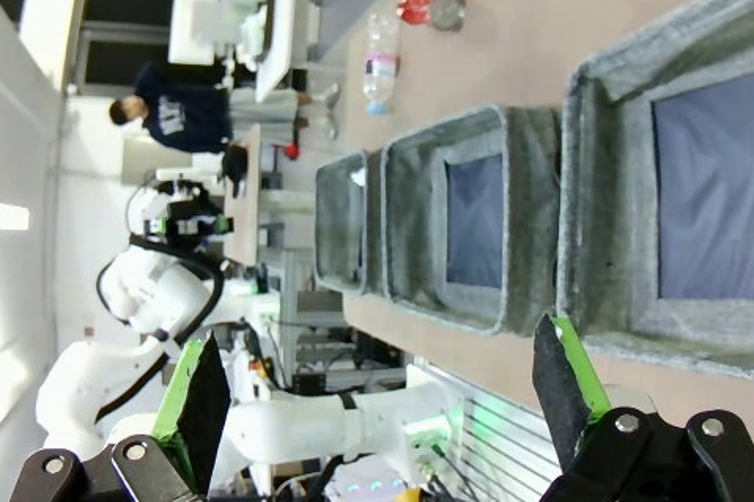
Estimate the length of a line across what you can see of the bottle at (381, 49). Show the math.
Actual size ≈ 16.9 cm
Endpoints: (378, 114), (384, 15)
Size in pixels = √((384 - 378)² + (114 - 15)²) = 99 px
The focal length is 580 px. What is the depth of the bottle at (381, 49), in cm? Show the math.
Distance = focal length × actual size / size in pixels = 580 × 16.9 / 99 = 99.0 cm
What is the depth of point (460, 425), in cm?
96.5
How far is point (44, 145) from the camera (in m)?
5.08
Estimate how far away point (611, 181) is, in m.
0.45
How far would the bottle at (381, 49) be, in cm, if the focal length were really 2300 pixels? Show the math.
Distance = focal length × actual size / size in pixels = 2300 × 16.9 / 99 = 392.6 cm
